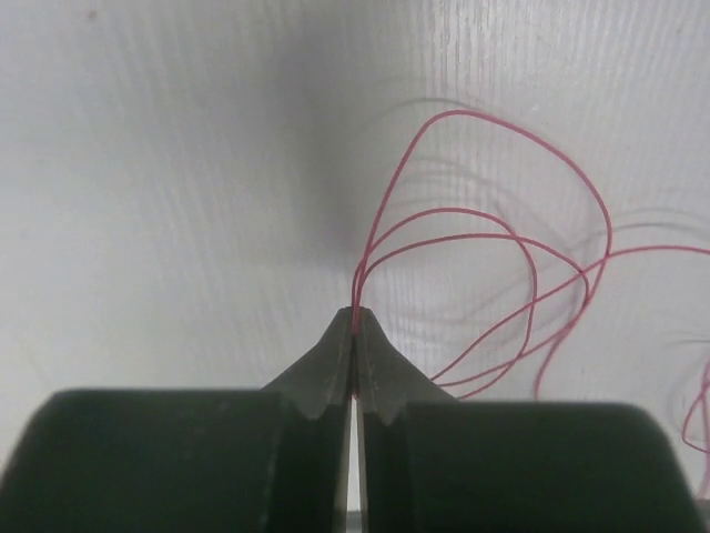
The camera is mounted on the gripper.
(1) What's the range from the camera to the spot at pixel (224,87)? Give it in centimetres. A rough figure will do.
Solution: around 13 centimetres
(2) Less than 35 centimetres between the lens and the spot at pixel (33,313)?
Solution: yep
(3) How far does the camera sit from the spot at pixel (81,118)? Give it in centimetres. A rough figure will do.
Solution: around 14 centimetres
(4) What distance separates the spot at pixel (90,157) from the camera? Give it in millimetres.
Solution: around 142 millimetres
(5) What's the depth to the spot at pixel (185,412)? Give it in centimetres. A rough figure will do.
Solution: around 3 centimetres
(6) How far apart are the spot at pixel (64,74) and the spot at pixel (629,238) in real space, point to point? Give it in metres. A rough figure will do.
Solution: around 0.19 metres
